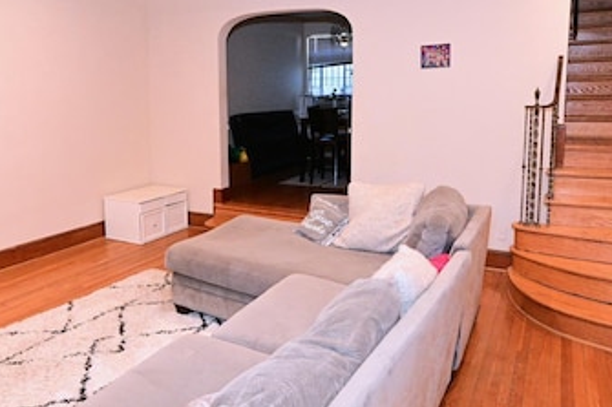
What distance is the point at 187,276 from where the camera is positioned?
3693 millimetres

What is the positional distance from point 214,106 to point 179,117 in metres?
0.47

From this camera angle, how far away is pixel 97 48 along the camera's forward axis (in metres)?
5.40

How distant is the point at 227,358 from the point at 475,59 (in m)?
3.49

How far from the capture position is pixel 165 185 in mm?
6277

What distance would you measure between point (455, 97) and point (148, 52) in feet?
11.1

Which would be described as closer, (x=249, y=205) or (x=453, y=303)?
(x=453, y=303)

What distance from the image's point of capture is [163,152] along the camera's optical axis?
6.25 m

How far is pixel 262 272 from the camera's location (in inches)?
134

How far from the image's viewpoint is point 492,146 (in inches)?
188

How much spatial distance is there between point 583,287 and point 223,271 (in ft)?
7.59

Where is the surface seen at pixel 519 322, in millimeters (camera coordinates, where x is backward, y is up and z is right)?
(-3853, -769, 1390)

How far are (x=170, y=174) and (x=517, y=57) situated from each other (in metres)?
3.75

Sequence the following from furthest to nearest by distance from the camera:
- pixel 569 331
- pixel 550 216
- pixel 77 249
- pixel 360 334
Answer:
pixel 77 249, pixel 550 216, pixel 569 331, pixel 360 334

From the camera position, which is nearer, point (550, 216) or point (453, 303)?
point (453, 303)

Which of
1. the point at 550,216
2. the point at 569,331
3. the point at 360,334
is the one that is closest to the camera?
the point at 360,334

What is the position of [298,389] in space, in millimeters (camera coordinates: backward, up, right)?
(-1476, -477, -24)

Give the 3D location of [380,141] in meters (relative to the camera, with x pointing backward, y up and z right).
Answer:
(-5.14, 0.58, 0.67)

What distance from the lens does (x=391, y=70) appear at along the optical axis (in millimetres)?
4992

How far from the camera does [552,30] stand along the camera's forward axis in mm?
4437

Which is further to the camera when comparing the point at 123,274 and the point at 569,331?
the point at 123,274

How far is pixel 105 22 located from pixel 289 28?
467 centimetres

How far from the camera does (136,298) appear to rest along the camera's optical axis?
4.05 m
